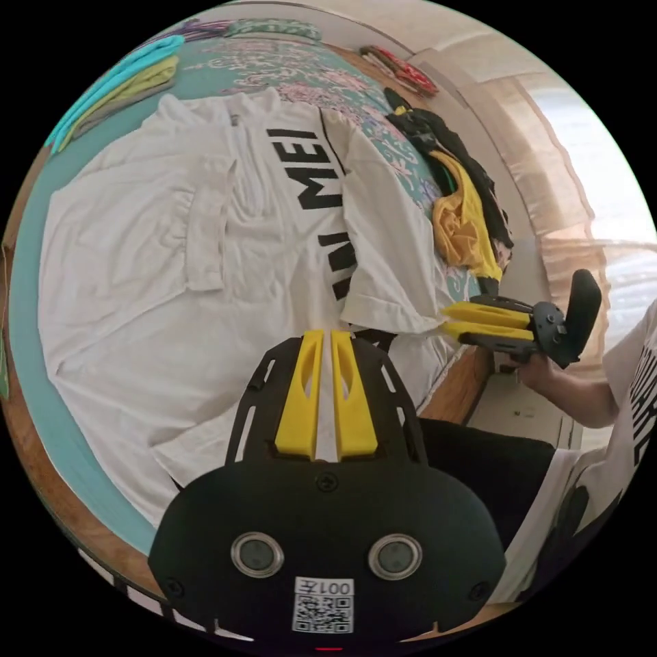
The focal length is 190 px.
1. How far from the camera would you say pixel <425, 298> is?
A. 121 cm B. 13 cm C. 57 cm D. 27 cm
D
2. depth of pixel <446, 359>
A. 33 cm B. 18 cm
A
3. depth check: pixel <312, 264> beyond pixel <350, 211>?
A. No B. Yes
A
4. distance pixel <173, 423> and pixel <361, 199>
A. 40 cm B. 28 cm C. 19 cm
A
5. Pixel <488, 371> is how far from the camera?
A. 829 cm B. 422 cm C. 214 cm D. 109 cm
C
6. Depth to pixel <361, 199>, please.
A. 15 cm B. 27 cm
B
